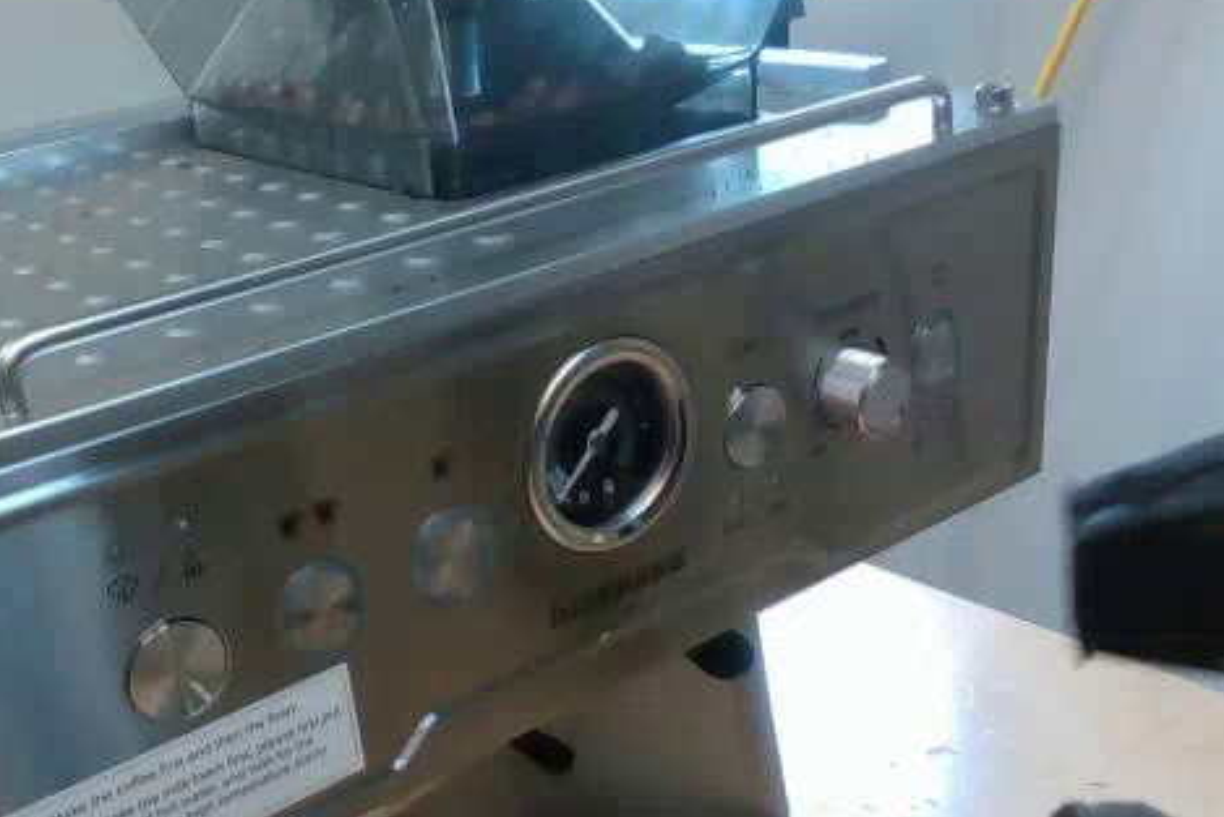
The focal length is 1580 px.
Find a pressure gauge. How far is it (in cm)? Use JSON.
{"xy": [612, 421], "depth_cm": 32.9}
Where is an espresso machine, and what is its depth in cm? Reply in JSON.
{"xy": [327, 442], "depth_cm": 28.4}
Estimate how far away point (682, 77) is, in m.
0.39
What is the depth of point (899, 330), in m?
0.38
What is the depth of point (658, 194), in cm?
33.3
